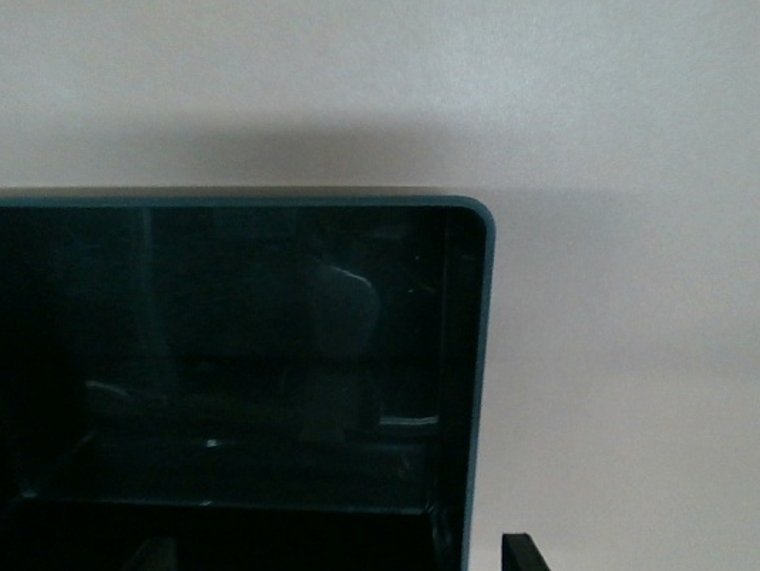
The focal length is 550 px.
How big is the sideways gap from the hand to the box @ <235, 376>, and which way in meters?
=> left by 0.080 meters
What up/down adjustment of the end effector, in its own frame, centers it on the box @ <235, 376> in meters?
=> up by 0.014 meters
